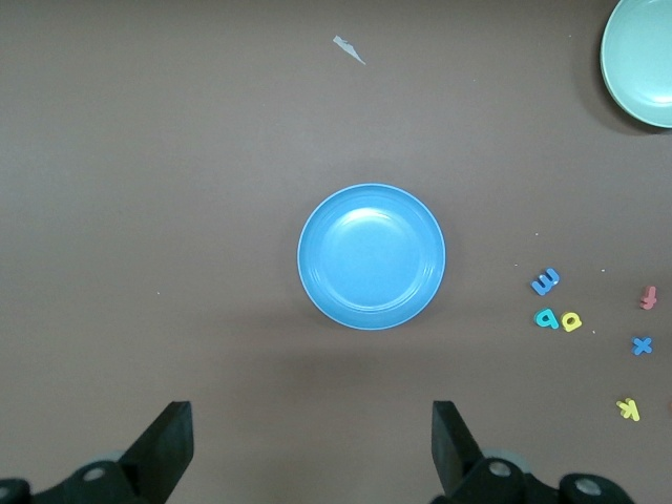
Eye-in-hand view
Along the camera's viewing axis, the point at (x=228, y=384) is 58.9 centimeters out.
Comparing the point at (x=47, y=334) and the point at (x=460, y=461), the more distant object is the point at (x=47, y=334).
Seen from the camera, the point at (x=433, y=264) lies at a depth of 55.3 centimeters.
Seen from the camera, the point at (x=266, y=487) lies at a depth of 60.2 centimeters.
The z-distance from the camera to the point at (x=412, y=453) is 59.3 centimeters.
